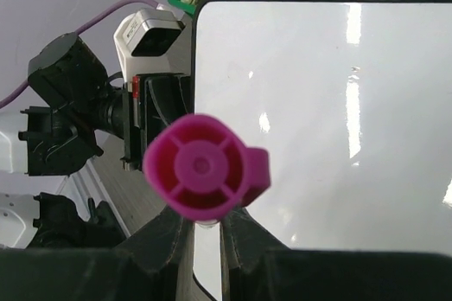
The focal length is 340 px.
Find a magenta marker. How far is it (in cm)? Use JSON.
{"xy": [200, 167], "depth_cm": 7.0}
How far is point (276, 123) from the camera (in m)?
0.251
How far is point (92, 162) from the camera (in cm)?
75.1
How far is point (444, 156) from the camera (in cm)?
16.3
